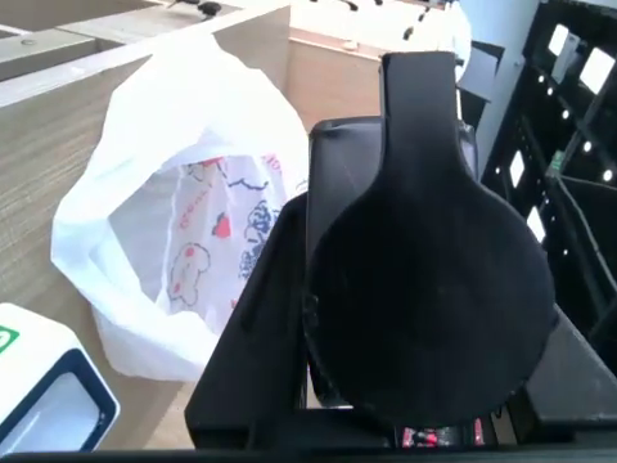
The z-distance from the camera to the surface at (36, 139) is 288 mm.
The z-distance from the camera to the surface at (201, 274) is 537 mm.
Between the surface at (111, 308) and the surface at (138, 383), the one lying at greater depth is the surface at (138, 383).
